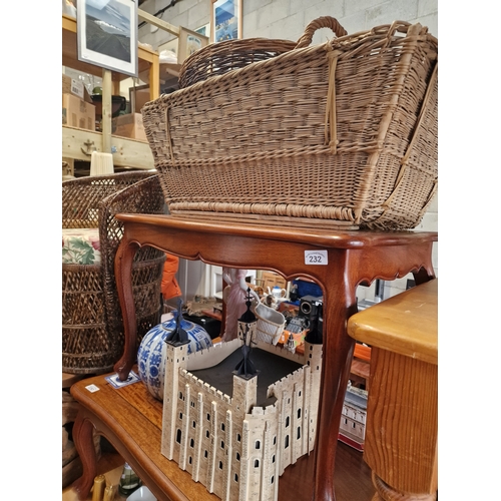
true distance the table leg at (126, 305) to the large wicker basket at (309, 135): 77.6 centimetres
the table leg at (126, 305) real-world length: 42.9 centimetres
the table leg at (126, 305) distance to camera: 131.2 centimetres
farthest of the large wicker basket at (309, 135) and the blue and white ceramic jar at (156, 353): the blue and white ceramic jar
